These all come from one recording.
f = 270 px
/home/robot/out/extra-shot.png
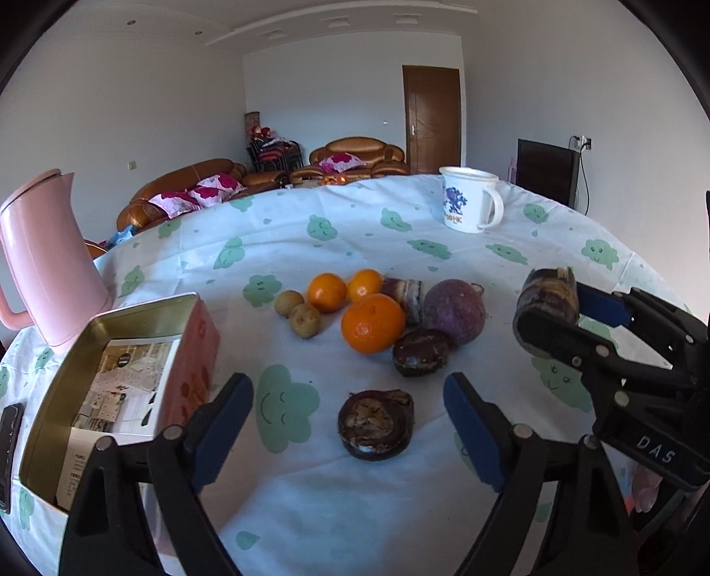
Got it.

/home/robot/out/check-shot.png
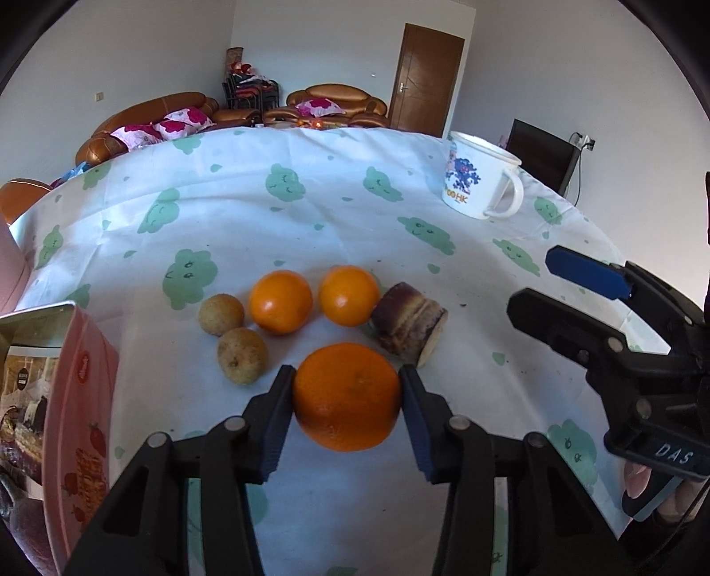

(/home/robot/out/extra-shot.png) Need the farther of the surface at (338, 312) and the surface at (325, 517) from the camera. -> The surface at (338, 312)
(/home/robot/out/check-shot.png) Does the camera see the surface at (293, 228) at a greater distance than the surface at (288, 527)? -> Yes
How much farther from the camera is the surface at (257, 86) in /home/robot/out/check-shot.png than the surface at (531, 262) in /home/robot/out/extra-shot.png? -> 2312 mm
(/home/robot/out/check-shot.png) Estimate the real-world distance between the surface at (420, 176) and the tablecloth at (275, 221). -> 229 mm
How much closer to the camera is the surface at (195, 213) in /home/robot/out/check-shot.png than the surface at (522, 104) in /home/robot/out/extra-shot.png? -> 1354 mm
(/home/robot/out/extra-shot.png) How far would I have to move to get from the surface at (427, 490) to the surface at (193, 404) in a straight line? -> 149 mm
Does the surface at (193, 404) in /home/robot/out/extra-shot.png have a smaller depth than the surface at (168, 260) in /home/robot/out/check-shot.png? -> Yes
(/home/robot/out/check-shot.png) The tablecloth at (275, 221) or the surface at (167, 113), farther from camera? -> The surface at (167, 113)
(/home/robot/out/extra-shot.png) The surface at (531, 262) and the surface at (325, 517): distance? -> 368 mm
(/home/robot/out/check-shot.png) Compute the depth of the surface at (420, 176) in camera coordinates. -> 345 mm
